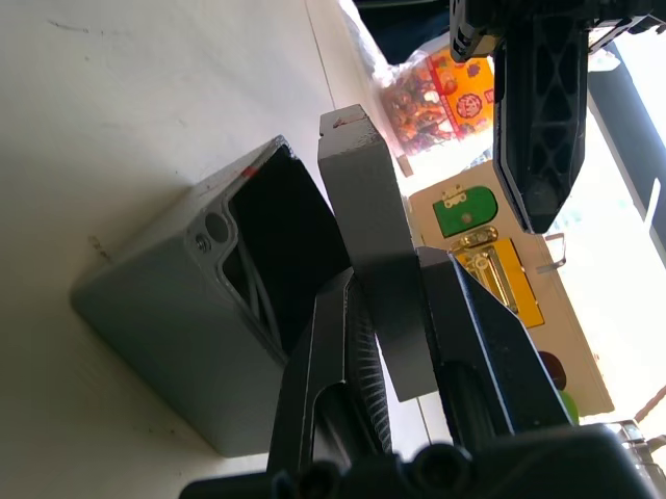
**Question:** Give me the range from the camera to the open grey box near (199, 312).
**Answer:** 8.7cm or so.

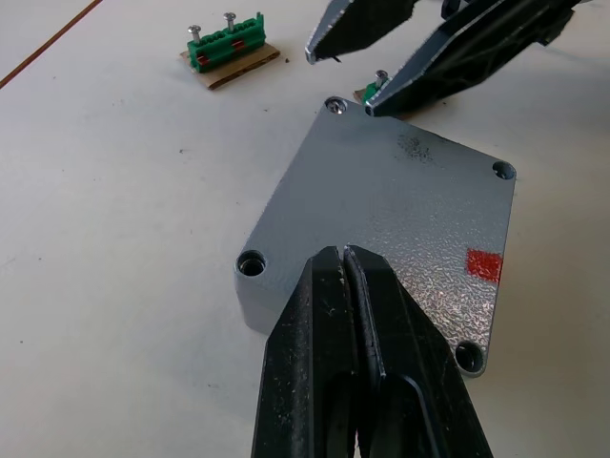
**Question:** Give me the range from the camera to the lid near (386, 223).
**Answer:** 11.4cm or so.

